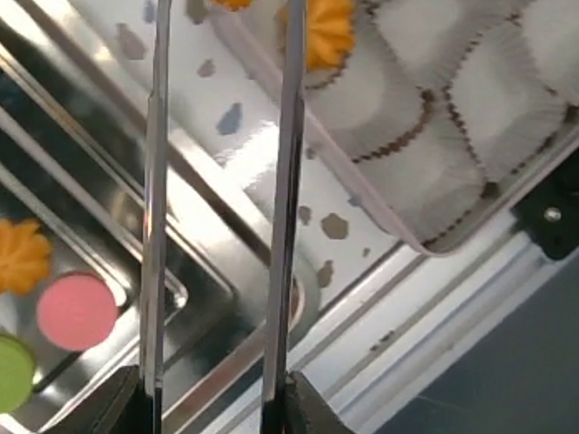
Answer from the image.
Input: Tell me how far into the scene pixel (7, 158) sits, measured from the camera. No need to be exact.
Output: The camera is 34 cm from pixel (7, 158).
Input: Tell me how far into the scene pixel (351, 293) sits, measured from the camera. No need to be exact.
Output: The camera is 40 cm from pixel (351, 293).
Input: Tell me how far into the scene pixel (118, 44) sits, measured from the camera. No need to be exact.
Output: The camera is 34 cm from pixel (118, 44).
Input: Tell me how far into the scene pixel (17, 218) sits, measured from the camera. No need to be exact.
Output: The camera is 34 cm from pixel (17, 218).
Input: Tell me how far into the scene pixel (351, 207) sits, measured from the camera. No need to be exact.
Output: The camera is 39 cm from pixel (351, 207).
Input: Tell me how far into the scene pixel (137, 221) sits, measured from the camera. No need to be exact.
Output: The camera is 36 cm from pixel (137, 221).
